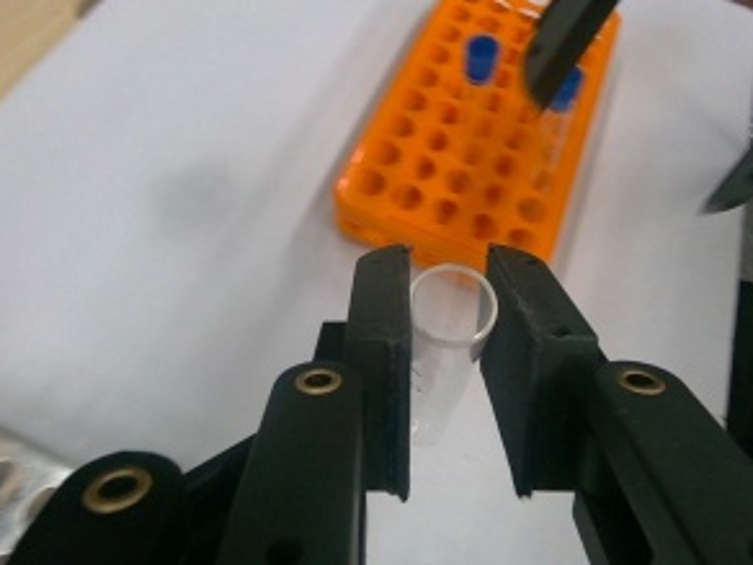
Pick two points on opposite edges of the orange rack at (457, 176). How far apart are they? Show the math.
Physical size ≈ 12.4 cm
Edges: (389, 86), (578, 161)
Size in the image = √((578 - 389)² + (161 - 86)²) = 203 px
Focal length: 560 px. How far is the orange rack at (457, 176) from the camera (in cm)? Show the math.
Distance from the camera = focal length × physical size / size in the image = 560 × 12.4 / 203 = 34.2 cm
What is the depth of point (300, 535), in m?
0.05
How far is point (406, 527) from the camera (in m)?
0.28
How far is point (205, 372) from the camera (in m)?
0.30
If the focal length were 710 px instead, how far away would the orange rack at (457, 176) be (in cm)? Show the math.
Distance from the camera = focal length × physical size / size in the image = 710 × 12.4 / 203 = 43.4 cm
